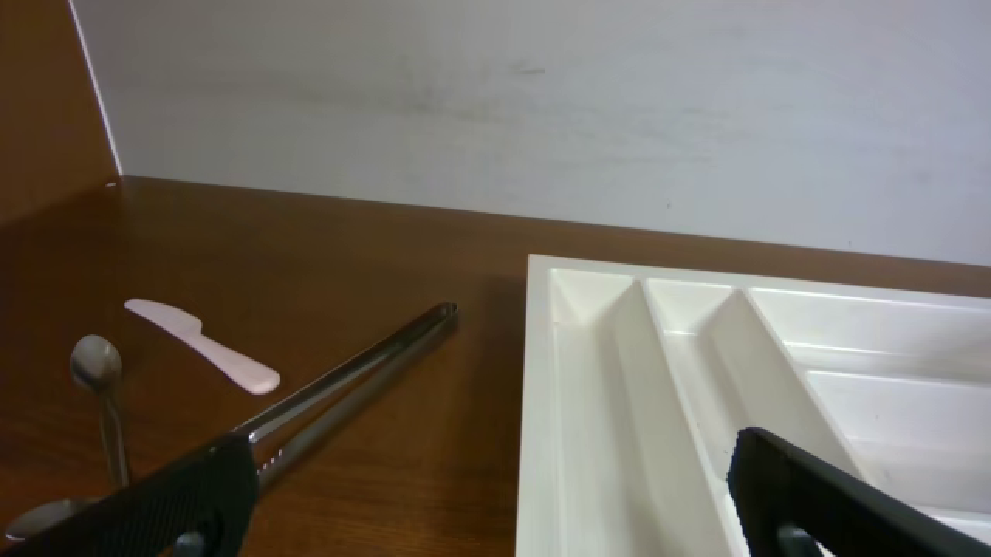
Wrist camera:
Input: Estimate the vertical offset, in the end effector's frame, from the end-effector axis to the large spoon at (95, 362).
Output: Shift 120 mm down.
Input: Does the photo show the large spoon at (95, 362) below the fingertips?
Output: No.
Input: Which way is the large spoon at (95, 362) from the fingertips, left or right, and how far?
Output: That's 263 mm to the left.
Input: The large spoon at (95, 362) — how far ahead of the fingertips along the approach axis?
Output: 196 mm or so.
